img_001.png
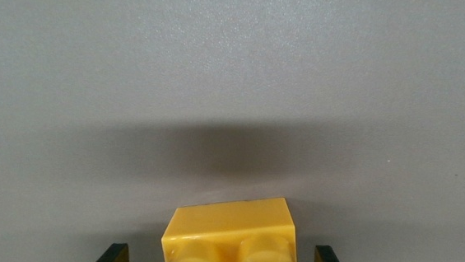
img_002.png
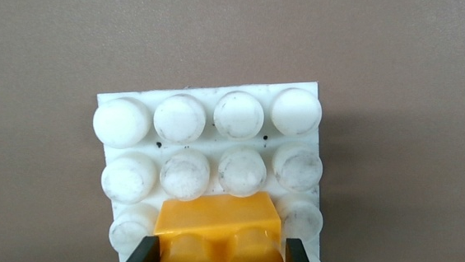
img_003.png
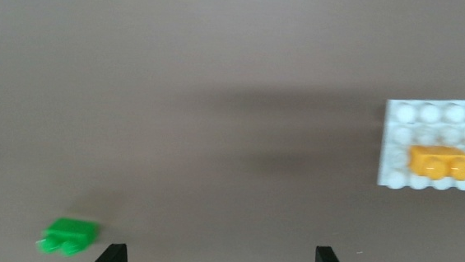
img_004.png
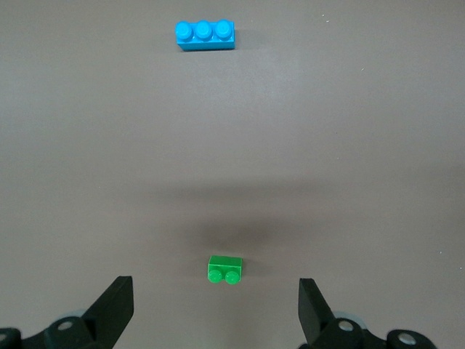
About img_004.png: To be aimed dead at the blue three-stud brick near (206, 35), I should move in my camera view up.
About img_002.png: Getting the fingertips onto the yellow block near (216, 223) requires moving 0.1 in to the left, 0.7 in up and 0.2 in back.
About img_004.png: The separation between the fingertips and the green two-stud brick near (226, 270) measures 14.5 in.
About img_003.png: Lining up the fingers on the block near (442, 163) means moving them 10.1 in to the right and 0.1 in up.
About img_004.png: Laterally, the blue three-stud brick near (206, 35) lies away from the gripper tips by 1.4 in to the left.
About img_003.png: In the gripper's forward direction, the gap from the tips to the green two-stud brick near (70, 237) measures 12.1 in.
